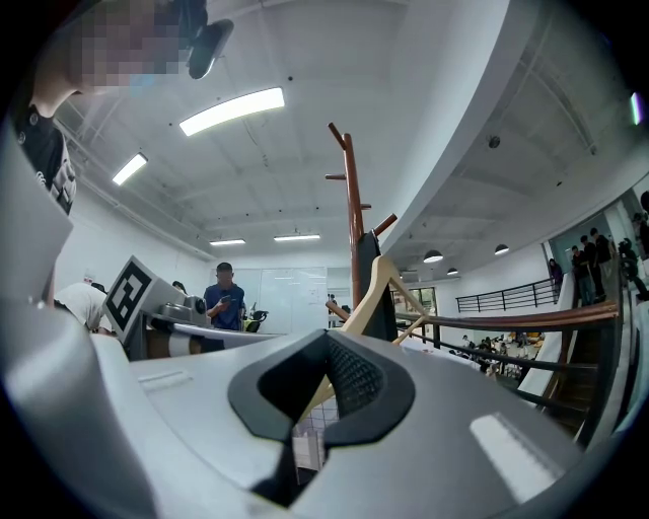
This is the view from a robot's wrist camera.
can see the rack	yes
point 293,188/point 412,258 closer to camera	point 293,188
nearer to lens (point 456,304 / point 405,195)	point 405,195
